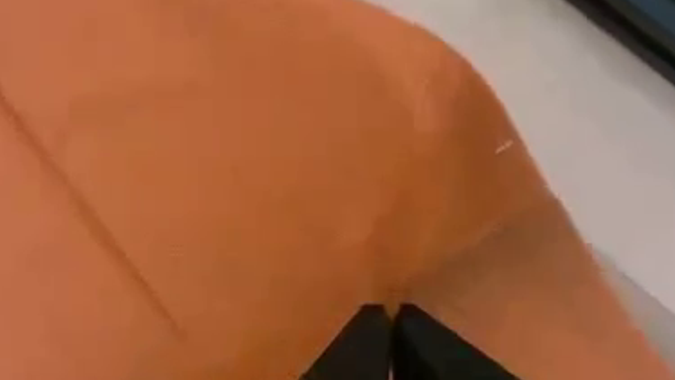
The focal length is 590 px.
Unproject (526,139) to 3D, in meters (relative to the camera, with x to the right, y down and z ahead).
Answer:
(0.057, -0.015, 0.177)

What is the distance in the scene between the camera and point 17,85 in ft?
0.56

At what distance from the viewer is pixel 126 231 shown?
0.537 feet

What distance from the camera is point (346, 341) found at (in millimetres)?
85

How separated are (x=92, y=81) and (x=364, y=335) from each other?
0.12 metres

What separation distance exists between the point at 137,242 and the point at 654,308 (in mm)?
151

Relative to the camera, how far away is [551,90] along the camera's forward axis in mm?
178

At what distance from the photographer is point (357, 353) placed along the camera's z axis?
8.0cm

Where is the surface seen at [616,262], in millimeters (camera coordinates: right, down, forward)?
(83, 21, 172)

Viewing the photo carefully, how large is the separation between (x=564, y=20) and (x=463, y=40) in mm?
30

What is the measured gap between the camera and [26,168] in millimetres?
171

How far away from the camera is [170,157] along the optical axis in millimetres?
164

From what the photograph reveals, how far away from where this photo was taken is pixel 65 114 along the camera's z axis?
6.62 inches

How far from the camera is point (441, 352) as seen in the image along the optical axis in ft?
0.27

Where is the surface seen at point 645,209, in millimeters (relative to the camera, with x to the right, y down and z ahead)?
(91, 6, 173)
